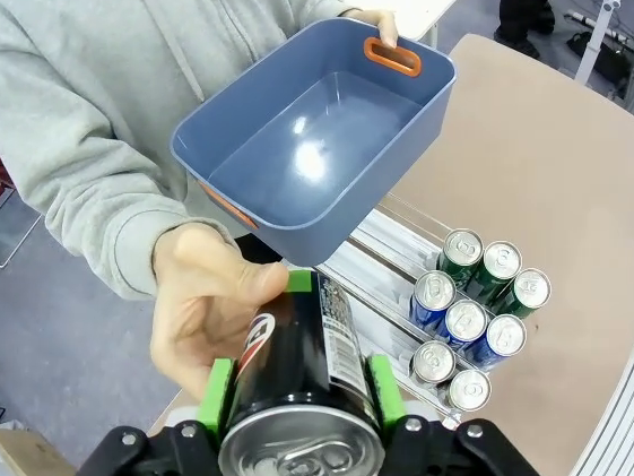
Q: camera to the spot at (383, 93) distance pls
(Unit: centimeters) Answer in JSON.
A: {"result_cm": 50.8}
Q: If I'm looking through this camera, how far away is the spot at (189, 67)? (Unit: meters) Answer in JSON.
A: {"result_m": 0.440}
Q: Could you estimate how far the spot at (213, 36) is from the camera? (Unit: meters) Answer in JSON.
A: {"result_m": 0.446}
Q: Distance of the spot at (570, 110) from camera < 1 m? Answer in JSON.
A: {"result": true}
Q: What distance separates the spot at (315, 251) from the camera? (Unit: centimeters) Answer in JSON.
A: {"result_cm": 39.3}
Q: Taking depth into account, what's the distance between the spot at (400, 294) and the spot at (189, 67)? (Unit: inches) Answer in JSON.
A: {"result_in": 17.6}
